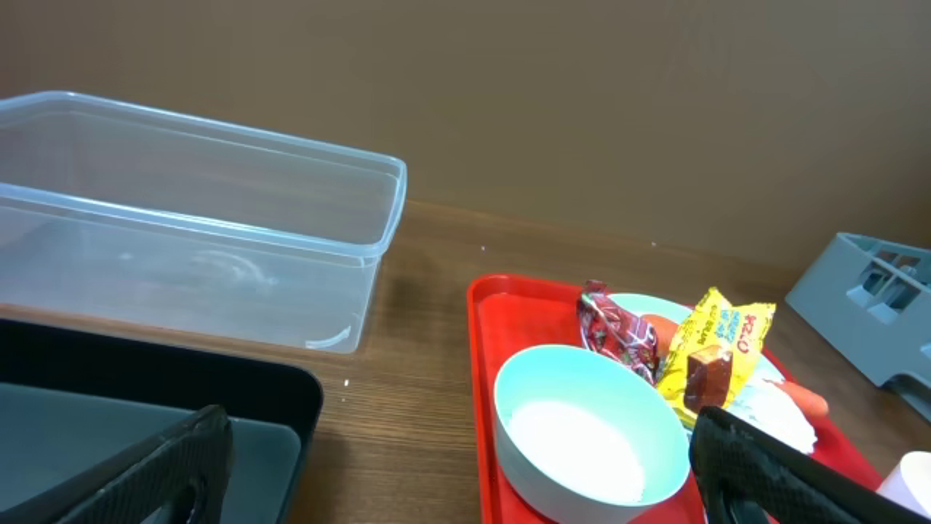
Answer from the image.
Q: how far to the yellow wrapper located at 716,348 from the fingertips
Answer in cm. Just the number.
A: 29.3
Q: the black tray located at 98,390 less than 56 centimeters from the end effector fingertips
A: Yes
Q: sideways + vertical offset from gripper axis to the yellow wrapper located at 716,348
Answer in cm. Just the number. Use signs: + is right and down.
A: 17.5, 12.5
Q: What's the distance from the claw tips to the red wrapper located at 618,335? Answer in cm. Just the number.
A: 31.5
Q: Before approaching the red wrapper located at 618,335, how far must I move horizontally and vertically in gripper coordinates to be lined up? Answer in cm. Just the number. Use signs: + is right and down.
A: 12.4, 14.9
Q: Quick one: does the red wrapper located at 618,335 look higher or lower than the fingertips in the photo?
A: Higher
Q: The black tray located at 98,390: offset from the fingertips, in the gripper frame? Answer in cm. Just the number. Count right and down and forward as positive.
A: -21.4, 11.4, 14.0
